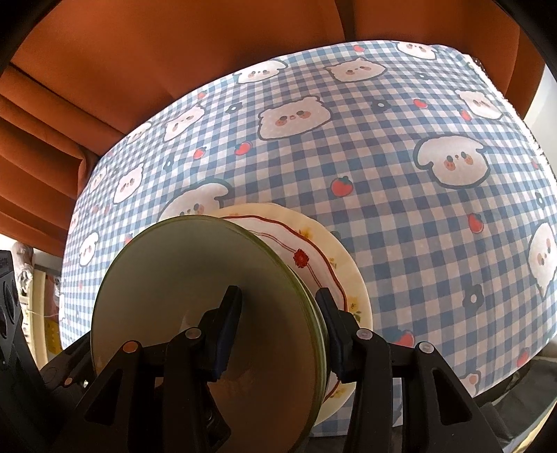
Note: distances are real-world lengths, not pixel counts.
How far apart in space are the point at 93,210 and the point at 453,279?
670 mm

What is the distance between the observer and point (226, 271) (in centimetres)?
11.1

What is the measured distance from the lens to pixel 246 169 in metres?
0.251

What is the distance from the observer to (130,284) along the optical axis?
0.105m

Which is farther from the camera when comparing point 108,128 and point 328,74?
point 108,128

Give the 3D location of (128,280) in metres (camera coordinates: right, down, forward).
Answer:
(-0.088, 0.025, 0.104)

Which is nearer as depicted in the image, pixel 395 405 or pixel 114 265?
pixel 114 265

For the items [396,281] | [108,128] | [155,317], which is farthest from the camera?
[108,128]

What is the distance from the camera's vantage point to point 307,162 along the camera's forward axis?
0.228 m

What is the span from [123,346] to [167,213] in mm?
244

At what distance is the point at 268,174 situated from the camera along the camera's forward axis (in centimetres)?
23.9

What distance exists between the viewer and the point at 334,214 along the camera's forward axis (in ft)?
0.660

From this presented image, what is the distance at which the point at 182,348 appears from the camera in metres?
0.067

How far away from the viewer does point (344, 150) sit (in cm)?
21.9

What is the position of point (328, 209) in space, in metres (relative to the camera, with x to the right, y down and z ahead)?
(0.051, -0.029, 0.204)

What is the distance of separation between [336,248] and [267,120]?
8.77 inches

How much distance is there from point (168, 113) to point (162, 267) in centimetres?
45.4

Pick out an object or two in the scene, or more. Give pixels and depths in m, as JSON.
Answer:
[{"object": "cream floral plate", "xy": [327, 258], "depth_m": 0.140}, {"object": "green plate", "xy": [181, 289], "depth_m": 0.122}]
